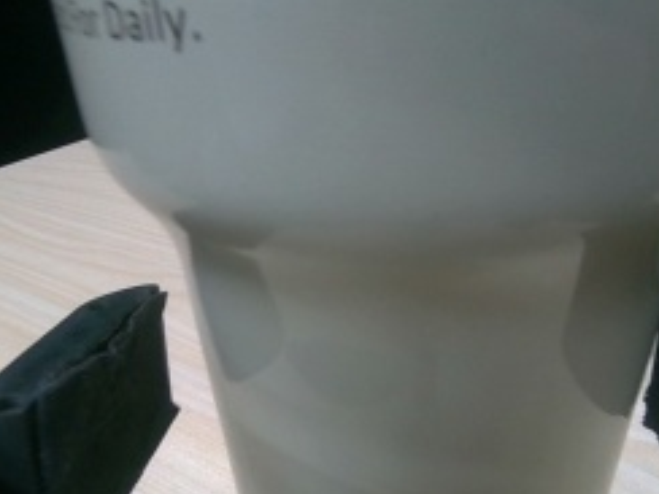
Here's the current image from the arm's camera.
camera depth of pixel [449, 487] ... 7.6 cm
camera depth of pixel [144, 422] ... 8.9 cm
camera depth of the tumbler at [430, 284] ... 5.7 cm
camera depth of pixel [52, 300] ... 32.8 cm
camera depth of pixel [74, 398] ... 7.0 cm
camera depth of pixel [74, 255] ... 37.5 cm
